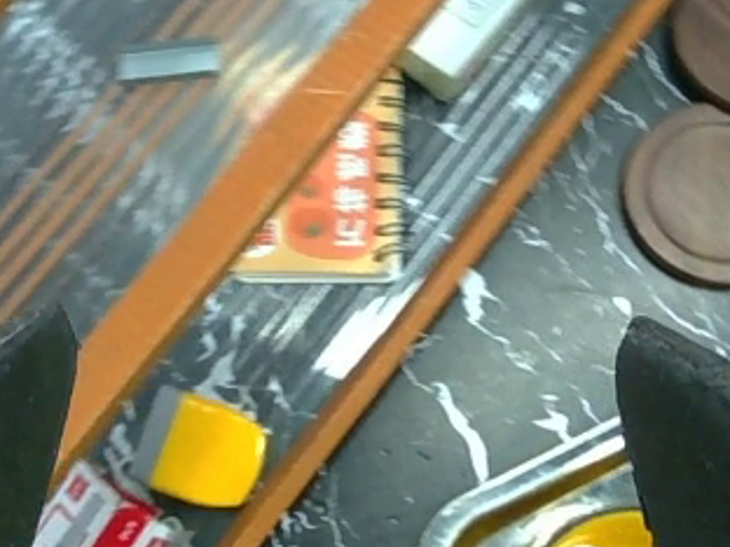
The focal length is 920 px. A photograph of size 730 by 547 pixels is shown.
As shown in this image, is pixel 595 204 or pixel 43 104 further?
pixel 595 204

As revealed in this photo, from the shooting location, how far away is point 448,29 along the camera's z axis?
0.417 meters

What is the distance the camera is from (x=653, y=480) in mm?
131

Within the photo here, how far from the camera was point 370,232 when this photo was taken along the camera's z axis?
0.424 meters

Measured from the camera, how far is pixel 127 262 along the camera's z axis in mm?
288

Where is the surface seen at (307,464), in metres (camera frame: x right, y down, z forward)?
(-0.024, 0.079, 0.388)

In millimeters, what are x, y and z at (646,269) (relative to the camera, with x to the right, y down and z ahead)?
(129, -2, 423)

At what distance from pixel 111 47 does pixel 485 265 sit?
20.1 cm

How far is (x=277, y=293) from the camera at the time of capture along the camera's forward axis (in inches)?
17.16

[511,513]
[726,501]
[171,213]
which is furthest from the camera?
[511,513]

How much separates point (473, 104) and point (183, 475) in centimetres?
22.2

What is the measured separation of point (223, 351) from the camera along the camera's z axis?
43.2cm

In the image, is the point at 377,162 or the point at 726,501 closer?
the point at 726,501

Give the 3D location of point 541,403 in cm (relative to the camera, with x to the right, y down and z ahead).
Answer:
(7.8, 5.7, 41.3)

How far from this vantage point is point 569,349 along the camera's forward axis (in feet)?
1.370

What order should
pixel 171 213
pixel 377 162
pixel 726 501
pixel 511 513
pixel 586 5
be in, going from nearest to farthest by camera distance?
pixel 726 501, pixel 171 213, pixel 511 513, pixel 377 162, pixel 586 5

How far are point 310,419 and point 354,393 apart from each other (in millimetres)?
37

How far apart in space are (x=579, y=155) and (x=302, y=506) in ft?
0.683

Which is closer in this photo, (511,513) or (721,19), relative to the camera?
(511,513)

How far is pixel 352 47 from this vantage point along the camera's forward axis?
29.0cm

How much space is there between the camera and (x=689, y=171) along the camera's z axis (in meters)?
0.426

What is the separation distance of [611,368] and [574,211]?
0.246 feet

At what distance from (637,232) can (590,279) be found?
0.031 metres
